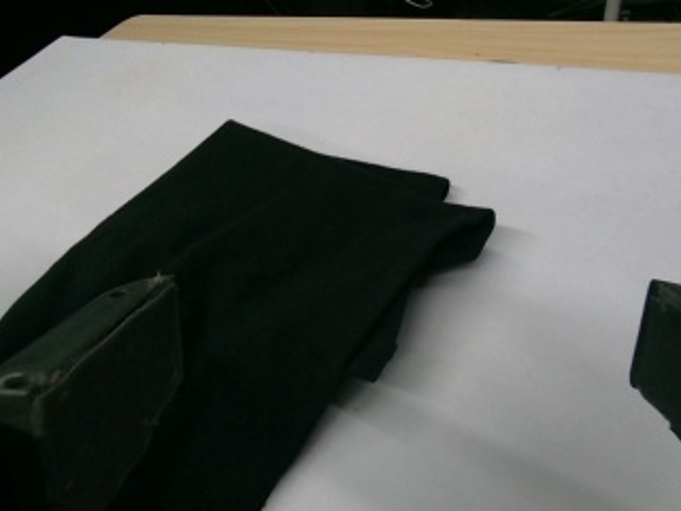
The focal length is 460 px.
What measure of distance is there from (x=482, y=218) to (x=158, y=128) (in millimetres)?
286

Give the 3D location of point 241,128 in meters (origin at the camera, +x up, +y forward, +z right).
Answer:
(0.087, 0.321, -0.068)

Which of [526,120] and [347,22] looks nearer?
[526,120]

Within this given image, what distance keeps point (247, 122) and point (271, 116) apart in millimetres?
18

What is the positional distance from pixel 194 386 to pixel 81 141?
0.292m

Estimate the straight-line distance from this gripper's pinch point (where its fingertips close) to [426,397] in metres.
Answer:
0.082

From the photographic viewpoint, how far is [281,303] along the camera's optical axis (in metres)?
0.221

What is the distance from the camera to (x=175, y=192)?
303mm

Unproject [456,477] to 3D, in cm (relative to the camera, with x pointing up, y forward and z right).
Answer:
(-7.5, 15.4, 3.9)

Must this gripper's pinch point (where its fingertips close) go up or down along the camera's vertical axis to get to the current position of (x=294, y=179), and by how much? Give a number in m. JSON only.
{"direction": "up", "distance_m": 0.050}

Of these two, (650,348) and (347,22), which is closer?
(650,348)

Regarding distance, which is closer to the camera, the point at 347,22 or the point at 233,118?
the point at 233,118

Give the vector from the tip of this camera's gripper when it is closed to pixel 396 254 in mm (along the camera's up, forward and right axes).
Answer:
(7, 89, 11)

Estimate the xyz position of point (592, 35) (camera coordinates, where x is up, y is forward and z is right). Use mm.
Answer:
(164, 334, 187)

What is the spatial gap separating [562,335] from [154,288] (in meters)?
0.152

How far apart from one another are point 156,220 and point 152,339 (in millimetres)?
226

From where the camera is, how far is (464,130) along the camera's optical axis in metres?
0.268

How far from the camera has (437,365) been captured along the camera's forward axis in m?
0.182

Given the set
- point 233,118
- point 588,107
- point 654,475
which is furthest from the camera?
point 233,118

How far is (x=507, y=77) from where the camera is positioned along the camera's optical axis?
29.1 centimetres

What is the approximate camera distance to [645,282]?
0.580 feet

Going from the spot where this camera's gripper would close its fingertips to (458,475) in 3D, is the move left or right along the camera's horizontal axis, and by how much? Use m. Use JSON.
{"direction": "right", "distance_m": 0.027}

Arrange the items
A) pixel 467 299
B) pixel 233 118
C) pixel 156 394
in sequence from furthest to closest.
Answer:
pixel 233 118 → pixel 467 299 → pixel 156 394

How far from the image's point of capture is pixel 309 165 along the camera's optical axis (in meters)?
0.270

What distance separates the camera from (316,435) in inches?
7.05

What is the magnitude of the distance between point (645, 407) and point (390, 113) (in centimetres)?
21.9

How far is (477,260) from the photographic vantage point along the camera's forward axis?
0.208 meters
